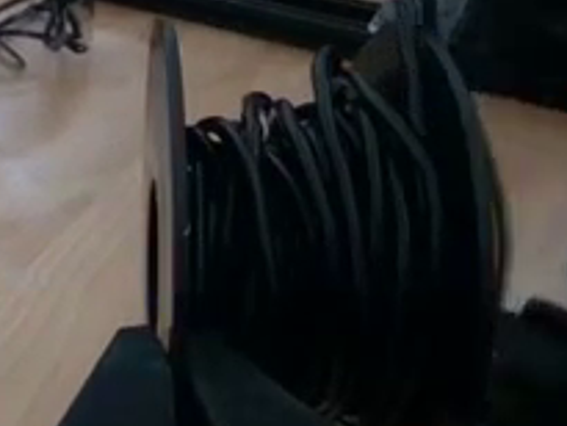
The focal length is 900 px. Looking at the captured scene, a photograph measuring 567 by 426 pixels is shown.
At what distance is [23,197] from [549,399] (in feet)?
0.911

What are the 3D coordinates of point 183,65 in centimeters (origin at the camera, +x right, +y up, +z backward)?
(-6.3, 9.2, -56.0)

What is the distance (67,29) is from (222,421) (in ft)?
1.598

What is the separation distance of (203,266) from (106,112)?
0.375 meters

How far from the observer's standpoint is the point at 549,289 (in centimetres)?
41.1

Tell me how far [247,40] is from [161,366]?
54.2cm

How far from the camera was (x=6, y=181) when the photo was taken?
402mm

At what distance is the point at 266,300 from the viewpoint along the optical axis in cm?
12.4

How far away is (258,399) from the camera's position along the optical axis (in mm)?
86

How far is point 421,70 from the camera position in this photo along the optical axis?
0.468ft

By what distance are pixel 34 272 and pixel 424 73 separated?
24.0 cm

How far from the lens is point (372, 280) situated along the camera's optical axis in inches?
4.94

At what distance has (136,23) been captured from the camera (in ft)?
2.009

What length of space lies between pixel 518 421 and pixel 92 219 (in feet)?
0.827

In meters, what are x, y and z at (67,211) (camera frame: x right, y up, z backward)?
(-0.096, 0.001, -0.389)

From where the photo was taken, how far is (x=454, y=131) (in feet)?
0.436

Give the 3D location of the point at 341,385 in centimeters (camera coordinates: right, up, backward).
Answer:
(0.7, -2.4, -12.7)

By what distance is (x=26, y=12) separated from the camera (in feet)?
1.859
